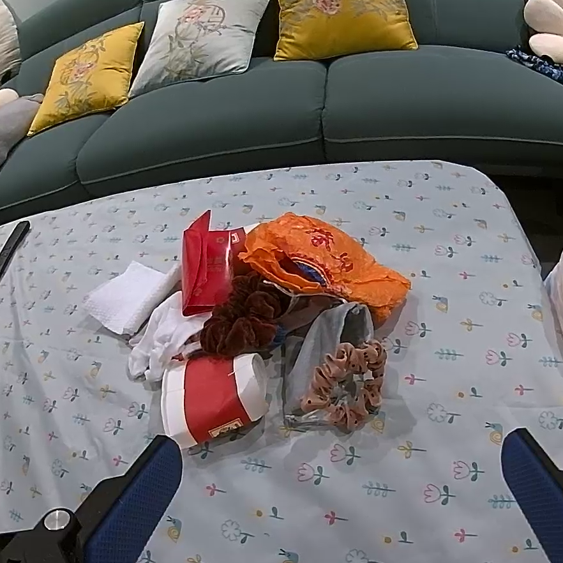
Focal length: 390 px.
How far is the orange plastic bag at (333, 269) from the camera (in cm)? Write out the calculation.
True size ≈ 15.4 cm
Edges: (253, 229), (401, 303)
Size in pixels = √((401 - 253)² + (303 - 229)²) = 165 px
Depth = focal length · true size / size in pixels = 390 · 15.4 / 165 = 36.4 cm
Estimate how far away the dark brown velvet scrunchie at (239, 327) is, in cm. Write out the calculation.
True size ≈ 7.0 cm
Edges: (222, 356), (268, 286)
Size in pixels = √((268 - 222)² + (356 - 286)²) = 84 px
Depth = focal length · true size / size in pixels = 390 · 7.0 / 84 = 32.5 cm
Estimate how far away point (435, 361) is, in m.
0.334
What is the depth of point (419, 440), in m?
0.293
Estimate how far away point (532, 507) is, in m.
0.090
